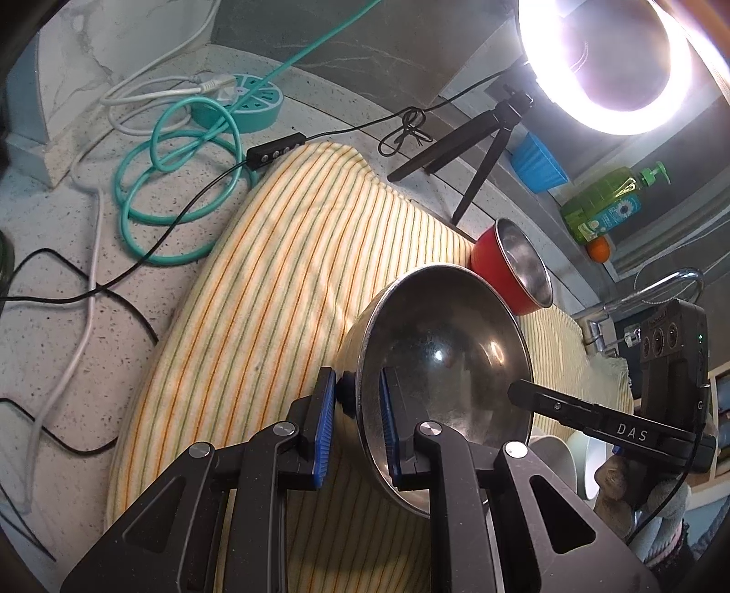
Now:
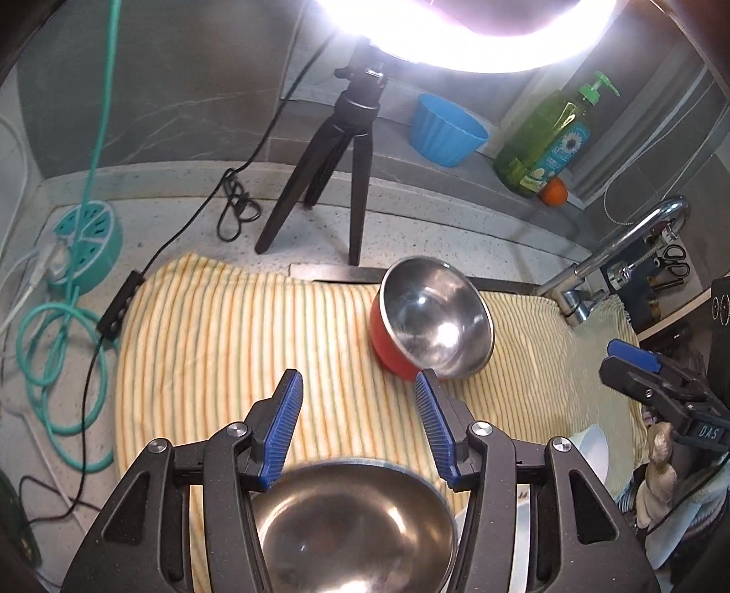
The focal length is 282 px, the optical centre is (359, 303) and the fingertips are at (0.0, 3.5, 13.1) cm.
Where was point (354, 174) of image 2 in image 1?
[489, 155]
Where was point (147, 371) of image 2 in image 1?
[297, 193]
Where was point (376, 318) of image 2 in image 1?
[486, 242]
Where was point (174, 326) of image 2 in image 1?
[330, 179]
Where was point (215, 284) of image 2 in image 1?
[365, 175]
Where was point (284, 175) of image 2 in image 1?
[422, 141]
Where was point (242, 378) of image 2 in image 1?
[378, 239]
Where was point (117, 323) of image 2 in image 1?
[269, 158]
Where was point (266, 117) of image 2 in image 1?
[433, 95]
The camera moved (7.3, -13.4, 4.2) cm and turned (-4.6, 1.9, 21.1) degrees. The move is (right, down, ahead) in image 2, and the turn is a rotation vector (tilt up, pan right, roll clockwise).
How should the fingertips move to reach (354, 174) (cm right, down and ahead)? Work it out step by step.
In image 1: (489, 155)
Lens distortion: too large to triangulate
Depth by eye ≈ 22.1 cm
Right of the camera ≈ -0.4 cm
Down from the camera ≈ -10.9 cm
From the fingertips = (right, down, depth) − fingertips = (-0.4, -10.9, 22.1) − (0.0, 3.5, 13.1) = (-0.4, -14.4, 9.0) cm
Between the fingers? no
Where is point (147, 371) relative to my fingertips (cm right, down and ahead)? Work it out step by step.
In image 1: (297, 193)
Lens distortion: too large to triangulate
Depth by eye ≈ 16.6 cm
Right of the camera ≈ -16.3 cm
Down from the camera ≈ 5.2 cm
From the fingertips = (right, down, depth) − fingertips = (-16.3, 5.2, 16.6) − (0.0, 3.5, 13.1) = (-16.3, 1.7, 3.5) cm
Between the fingers? no
